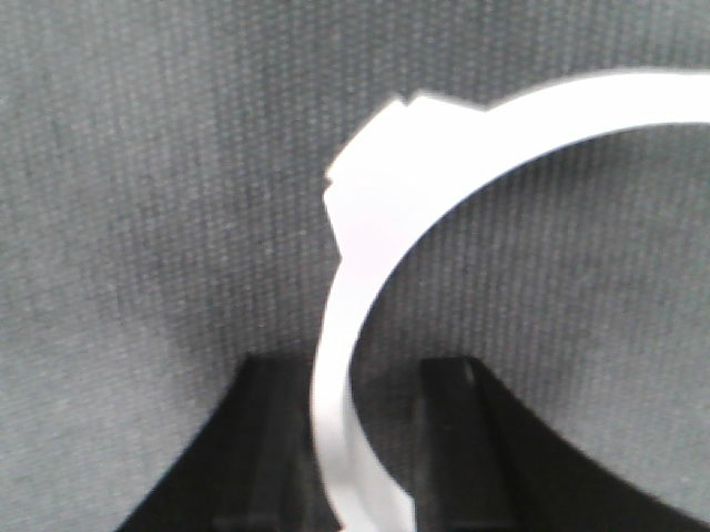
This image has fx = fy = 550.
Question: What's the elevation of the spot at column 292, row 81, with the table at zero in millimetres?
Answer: about 0 millimeters

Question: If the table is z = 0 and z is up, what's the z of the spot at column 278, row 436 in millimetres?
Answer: about 34 millimeters

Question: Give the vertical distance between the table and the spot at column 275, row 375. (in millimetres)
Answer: about 18 millimeters

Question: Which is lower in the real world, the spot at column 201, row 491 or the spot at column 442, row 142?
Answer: the spot at column 442, row 142

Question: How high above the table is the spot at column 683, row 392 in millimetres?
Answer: about 0 millimeters

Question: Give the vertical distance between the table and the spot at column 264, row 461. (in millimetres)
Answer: about 40 millimeters

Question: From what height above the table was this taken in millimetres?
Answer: about 104 millimeters

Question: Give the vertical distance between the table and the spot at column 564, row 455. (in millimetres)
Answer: about 42 millimeters

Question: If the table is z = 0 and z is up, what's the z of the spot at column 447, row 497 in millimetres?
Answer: about 46 millimeters

